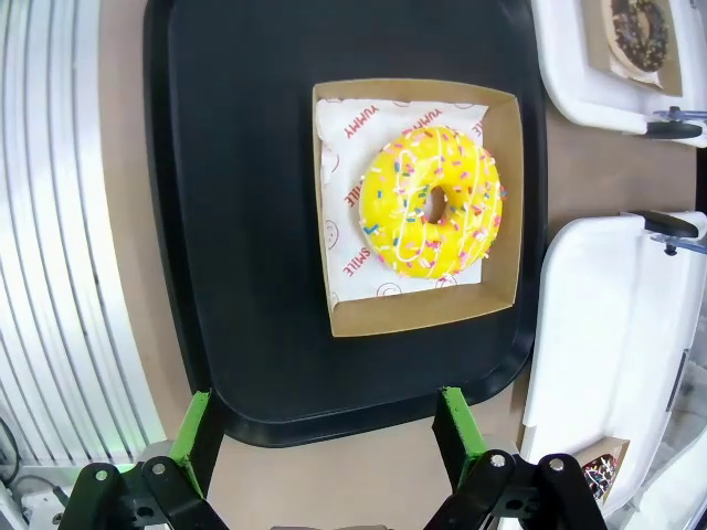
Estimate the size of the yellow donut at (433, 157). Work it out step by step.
Real size ~ 9.2 cm
Edges: (432, 127), (432, 277)
Apparent size = 277 - 127 = 150 px
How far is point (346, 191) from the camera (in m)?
0.246
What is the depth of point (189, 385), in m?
0.240
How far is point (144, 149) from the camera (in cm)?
20.7
